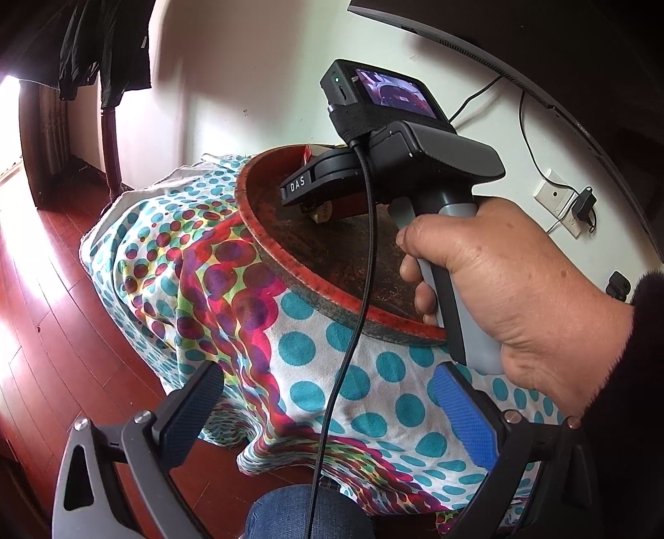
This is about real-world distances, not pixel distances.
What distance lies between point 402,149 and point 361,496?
540 mm

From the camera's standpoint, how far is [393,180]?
0.119 metres

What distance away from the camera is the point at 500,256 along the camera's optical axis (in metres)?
0.081

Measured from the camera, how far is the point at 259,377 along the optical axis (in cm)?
18.1

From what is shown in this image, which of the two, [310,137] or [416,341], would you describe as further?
[310,137]

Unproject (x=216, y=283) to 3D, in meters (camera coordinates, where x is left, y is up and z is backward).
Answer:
(0.086, 0.002, -0.183)

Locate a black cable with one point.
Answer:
[342,373]

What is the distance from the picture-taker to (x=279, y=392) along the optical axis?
16.9cm

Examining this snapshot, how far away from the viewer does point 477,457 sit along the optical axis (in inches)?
2.48

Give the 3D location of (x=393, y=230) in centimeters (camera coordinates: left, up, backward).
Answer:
(-8.3, 7.0, -30.6)

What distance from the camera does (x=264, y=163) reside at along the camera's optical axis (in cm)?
26.6

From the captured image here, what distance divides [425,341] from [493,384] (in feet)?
0.356

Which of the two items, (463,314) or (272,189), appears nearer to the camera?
(463,314)

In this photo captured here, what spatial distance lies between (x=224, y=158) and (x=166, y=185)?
0.223 metres

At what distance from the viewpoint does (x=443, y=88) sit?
370mm

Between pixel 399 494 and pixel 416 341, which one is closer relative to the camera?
pixel 416 341

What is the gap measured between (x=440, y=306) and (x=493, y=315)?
0.051 m

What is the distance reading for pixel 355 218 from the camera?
294 mm
